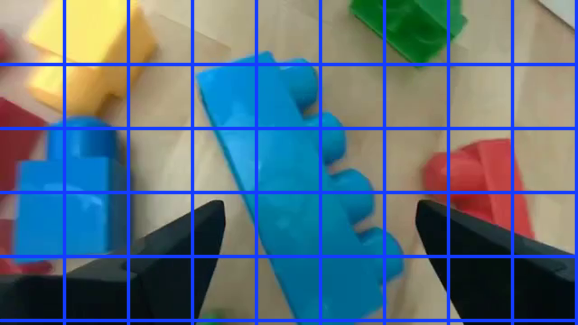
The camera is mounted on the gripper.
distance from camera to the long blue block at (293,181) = 0.128 m.
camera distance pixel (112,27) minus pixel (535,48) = -0.084 m.
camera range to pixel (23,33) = 0.150 m.
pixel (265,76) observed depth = 0.134 m.
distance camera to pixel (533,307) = 0.060 m.
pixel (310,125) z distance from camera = 0.137 m.
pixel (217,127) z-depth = 0.127 m.
